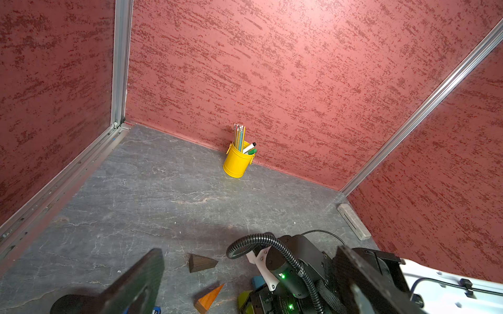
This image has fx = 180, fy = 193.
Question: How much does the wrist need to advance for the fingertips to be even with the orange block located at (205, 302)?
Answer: It's 125 millimeters.

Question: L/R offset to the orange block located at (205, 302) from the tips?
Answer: Should be 87 millimeters left.

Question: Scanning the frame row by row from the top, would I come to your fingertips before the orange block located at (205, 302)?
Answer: Yes.

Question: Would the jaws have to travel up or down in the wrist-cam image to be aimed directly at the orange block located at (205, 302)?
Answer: Down, as the camera sees it.

